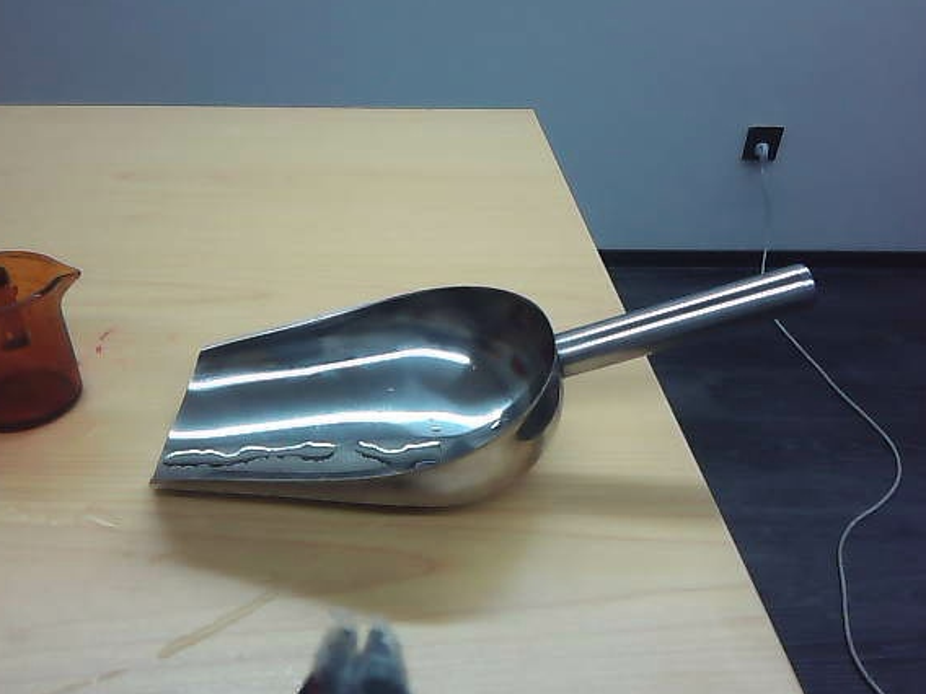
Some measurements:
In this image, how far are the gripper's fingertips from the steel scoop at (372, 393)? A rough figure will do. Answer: About 23 centimetres
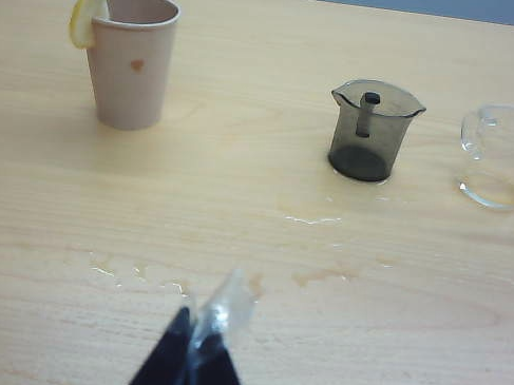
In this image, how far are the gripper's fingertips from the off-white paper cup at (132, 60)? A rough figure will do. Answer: About 28 centimetres
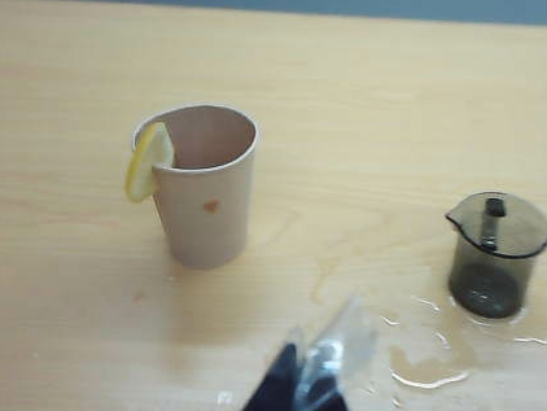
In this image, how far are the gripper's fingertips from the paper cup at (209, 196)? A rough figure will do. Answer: About 28 centimetres
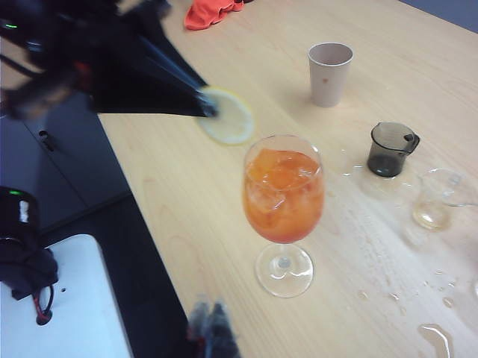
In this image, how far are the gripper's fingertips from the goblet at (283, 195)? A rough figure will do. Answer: About 19 centimetres
